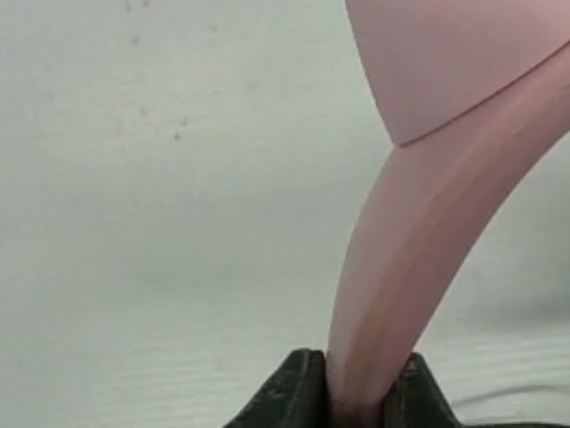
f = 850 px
Input: How far does the pink headband seen at column 426, row 212 lie from the point of view of this shot?
Output: about 4.1 inches
Input: Please report the distance between the lens and the spot at pixel column 70, row 271.
Output: about 14.9 inches
Input: please estimate depth for the spot at pixel column 540, row 197
Output: about 13.7 inches
Input: distance camera the spot at pixel column 225, row 310
Output: about 14.6 inches
Input: For the spot at pixel column 294, row 409 and the spot at pixel column 124, row 169, whose distance to the camera is larger?
Output: the spot at pixel column 124, row 169
Input: At what distance from the camera does the spot at pixel column 547, row 215 appear?
Output: about 13.7 inches
Input: Need depth of the spot at pixel column 214, row 260 from the camera.
Output: about 14.6 inches
